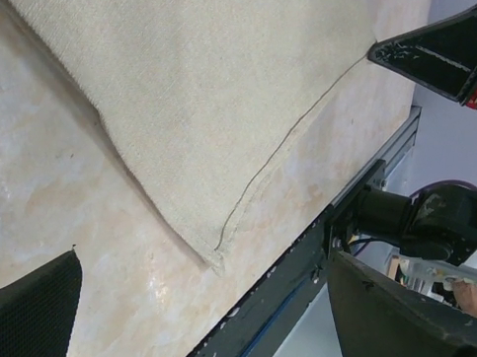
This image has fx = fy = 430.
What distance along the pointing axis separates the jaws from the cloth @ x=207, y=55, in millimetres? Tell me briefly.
144 mm in the pointing direction.

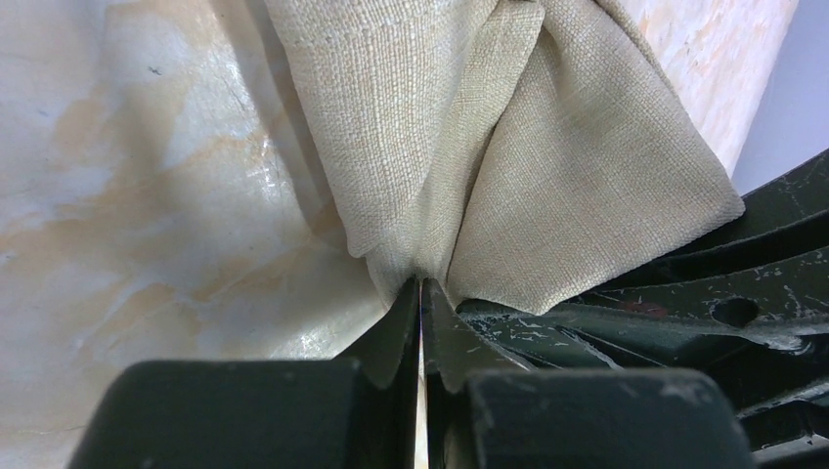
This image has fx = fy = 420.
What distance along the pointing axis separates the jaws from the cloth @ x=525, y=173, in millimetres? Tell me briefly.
21 mm in the pointing direction.

